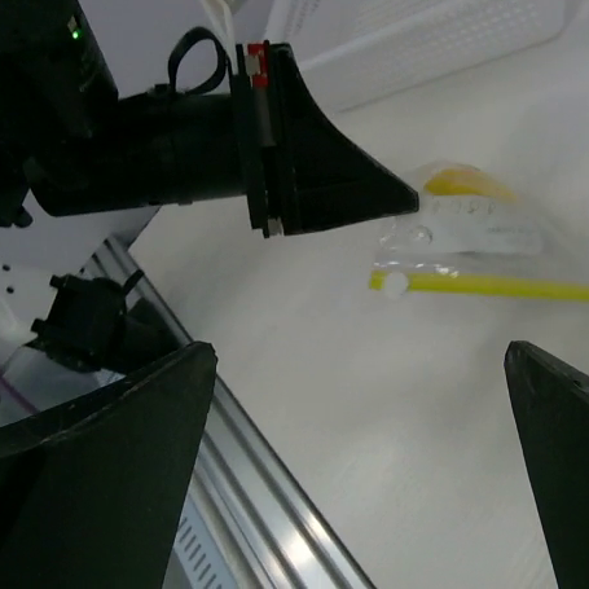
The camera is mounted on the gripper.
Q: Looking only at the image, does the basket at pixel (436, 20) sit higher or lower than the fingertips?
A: higher
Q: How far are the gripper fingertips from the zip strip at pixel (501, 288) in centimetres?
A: 19.1
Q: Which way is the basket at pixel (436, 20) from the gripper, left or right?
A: right
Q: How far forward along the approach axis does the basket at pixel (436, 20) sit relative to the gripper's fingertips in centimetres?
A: 39.1
